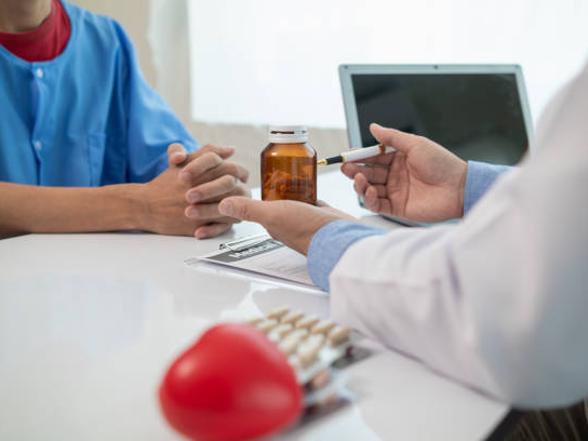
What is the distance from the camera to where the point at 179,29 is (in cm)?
271

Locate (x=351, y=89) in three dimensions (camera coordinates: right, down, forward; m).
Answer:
(0.12, -0.28, 1.02)

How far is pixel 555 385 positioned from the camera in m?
0.34

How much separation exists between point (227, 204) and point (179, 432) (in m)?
0.41

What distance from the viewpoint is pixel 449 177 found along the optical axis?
888 mm

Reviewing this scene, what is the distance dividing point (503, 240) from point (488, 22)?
1729 mm

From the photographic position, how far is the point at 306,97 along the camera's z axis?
232cm

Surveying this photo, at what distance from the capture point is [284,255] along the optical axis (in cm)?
72

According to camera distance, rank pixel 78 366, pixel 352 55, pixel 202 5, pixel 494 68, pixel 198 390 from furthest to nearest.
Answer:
pixel 202 5 → pixel 352 55 → pixel 494 68 → pixel 78 366 → pixel 198 390

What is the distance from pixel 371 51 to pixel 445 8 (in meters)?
0.34

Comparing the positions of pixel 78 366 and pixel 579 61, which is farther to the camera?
pixel 579 61

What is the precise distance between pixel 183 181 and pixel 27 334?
0.43 m

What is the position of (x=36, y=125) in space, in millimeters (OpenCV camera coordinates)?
(-596, -219, 1118)

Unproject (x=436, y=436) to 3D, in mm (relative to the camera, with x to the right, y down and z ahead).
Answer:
(95, 145, 327)

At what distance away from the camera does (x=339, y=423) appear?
33 centimetres

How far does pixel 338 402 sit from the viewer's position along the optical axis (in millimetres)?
352

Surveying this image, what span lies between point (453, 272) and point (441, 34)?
5.76 ft

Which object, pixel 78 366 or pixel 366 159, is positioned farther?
pixel 366 159

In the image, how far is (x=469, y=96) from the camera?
3.81 ft

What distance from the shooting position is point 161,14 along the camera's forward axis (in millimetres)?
2697

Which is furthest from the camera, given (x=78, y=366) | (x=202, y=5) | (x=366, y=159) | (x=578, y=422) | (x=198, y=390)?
(x=202, y=5)

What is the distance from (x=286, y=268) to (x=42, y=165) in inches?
31.0

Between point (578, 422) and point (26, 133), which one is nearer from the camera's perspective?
point (578, 422)
